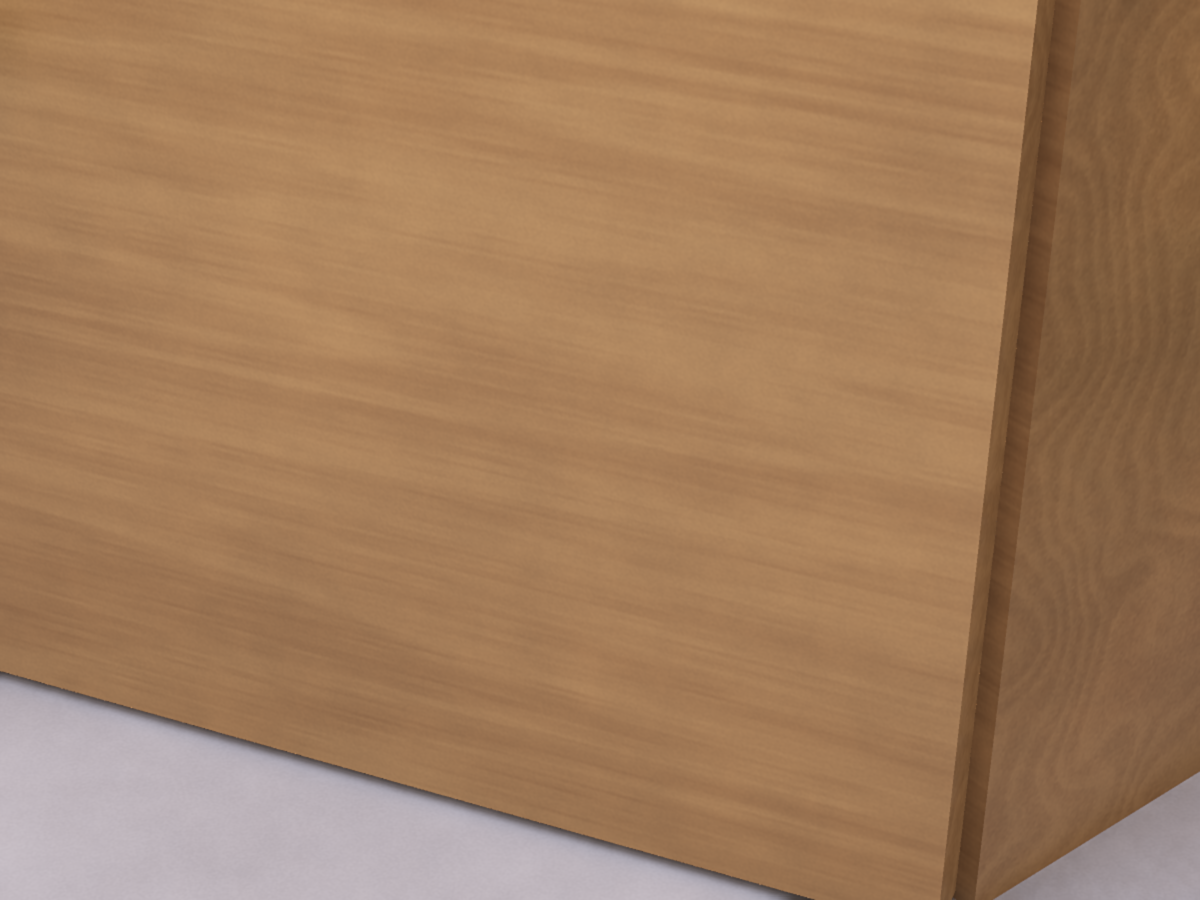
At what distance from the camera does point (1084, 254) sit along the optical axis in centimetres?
45.8

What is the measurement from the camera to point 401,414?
20.06 inches

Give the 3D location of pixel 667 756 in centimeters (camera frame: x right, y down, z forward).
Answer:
(1.4, 6.3, 52.6)

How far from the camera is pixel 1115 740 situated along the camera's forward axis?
54.0 cm

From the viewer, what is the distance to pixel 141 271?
51.8cm

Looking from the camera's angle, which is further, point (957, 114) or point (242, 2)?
point (242, 2)

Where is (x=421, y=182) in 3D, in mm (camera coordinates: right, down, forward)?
(-34, -50, 480)

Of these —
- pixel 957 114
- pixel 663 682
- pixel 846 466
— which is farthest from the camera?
pixel 663 682

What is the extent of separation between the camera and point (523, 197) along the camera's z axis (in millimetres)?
473

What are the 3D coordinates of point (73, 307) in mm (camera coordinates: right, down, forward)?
(-109, -30, 530)

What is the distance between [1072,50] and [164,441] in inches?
8.38

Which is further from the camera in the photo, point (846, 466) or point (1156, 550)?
point (1156, 550)

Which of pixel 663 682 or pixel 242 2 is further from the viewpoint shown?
pixel 663 682

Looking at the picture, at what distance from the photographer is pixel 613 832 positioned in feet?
1.78

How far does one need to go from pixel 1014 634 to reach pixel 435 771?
135 mm

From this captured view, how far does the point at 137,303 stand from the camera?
1.714 ft

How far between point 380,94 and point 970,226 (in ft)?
0.37

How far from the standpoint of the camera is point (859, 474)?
47.4cm

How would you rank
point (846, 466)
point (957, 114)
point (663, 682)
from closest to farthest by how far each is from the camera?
point (957, 114) < point (846, 466) < point (663, 682)

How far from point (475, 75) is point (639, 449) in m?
0.08

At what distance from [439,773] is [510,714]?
0.03 meters

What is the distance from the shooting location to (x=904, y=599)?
0.48m
